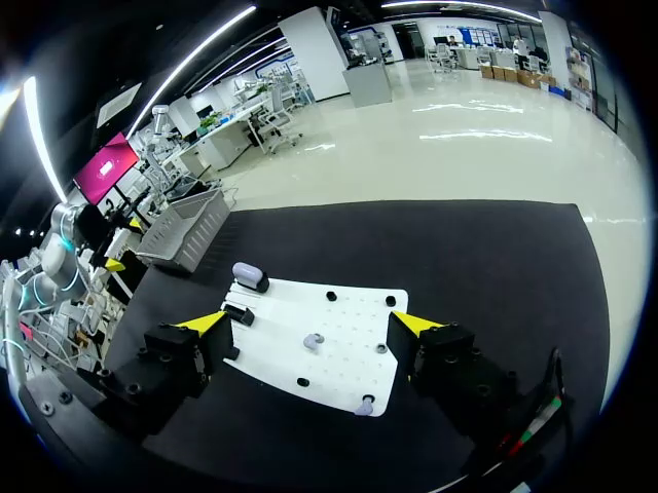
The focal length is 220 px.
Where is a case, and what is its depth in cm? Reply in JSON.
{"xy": [248, 273], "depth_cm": 30.9}
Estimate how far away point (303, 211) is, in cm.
45.5
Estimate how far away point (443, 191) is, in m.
1.343
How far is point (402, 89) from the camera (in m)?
3.397
